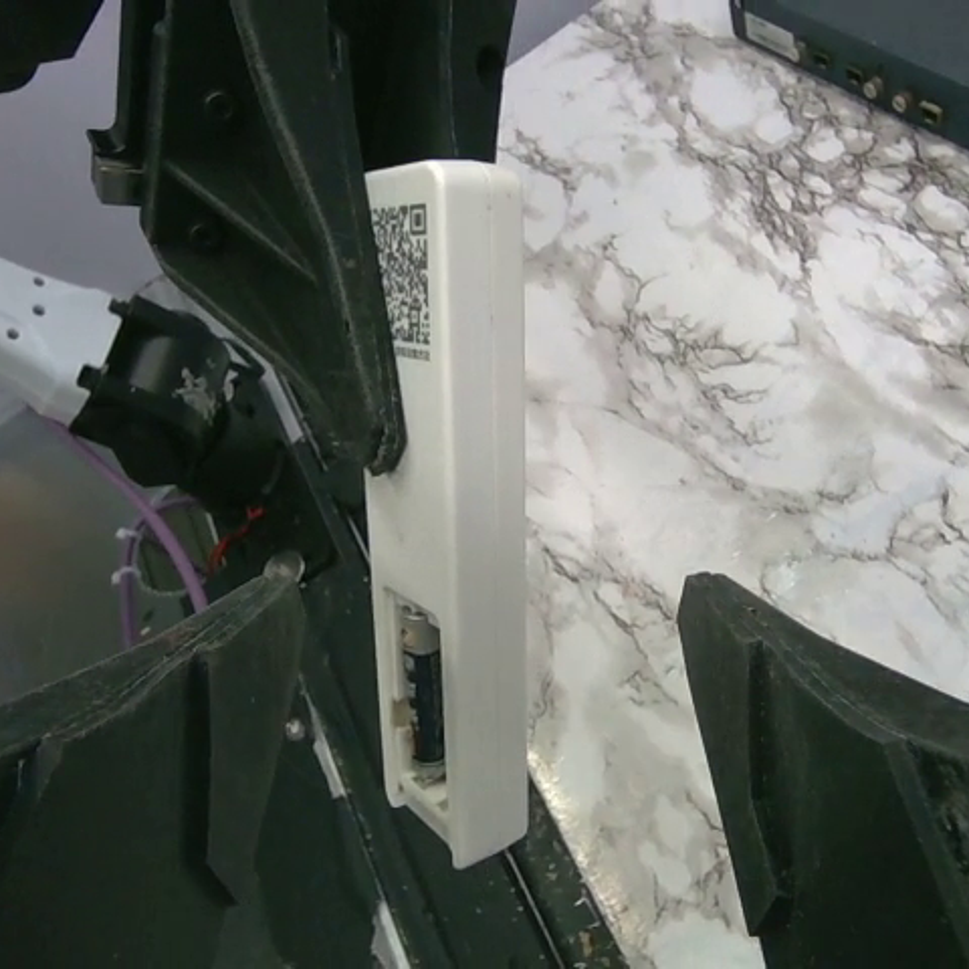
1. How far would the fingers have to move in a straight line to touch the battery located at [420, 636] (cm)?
3.1
